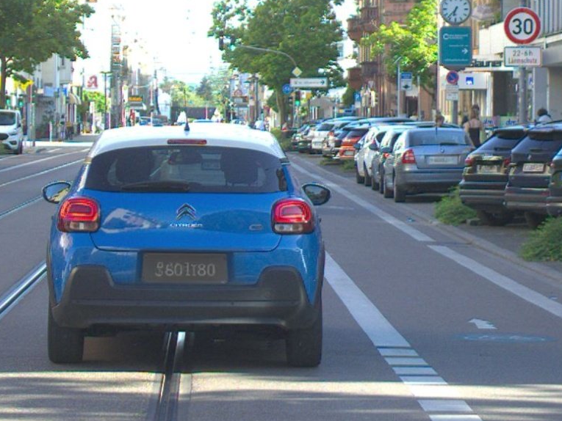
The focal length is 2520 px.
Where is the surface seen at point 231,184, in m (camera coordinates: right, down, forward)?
(-0.29, -0.15, 14.84)

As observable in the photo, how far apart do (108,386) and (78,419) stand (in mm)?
1693

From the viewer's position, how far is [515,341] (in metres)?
18.1

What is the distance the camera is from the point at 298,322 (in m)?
14.7

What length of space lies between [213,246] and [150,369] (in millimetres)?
1079

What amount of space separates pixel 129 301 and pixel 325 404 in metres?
1.63

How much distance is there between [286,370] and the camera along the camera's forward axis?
15.6 meters

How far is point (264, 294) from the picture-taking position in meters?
14.7

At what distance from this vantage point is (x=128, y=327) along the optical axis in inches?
581

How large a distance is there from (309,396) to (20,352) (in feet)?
10.7

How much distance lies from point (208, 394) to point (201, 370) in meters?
1.38

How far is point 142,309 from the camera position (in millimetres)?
14599

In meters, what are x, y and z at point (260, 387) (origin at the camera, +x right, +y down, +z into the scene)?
(-0.12, 1.01, 14.42)

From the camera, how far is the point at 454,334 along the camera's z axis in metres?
18.7

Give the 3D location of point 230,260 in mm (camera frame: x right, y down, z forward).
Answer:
(-295, 290, 14669)

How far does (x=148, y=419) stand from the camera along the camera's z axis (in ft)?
42.8

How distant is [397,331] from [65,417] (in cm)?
611

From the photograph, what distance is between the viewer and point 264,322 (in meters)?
14.6
